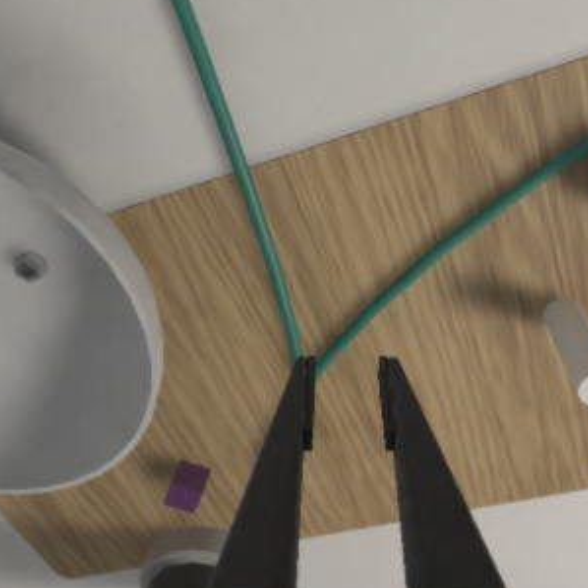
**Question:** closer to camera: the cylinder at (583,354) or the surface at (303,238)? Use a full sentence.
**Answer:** From the camera's viewpoint, the closer of the cylinder at (583,354) and the surface at (303,238) is the cylinder at (583,354).

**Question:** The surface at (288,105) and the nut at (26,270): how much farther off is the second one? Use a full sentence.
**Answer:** Along the optical axis, the nut at (26,270) lies beyond the surface at (288,105) by 5.3 centimetres.

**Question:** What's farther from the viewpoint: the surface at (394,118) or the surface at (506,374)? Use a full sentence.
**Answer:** Between the surface at (394,118) and the surface at (506,374), the one lying at greater depth is the surface at (506,374).

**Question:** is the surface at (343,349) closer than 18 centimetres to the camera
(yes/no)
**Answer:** No.

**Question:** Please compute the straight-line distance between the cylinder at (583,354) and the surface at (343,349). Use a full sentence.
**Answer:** The segment joining the cylinder at (583,354) and the surface at (343,349) has a length of 11.4 centimetres.

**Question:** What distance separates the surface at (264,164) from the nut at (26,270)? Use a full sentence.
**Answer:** The surface at (264,164) and the nut at (26,270) sit about 13.3 centimetres from each other.

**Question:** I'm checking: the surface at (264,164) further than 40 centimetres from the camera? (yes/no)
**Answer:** No.

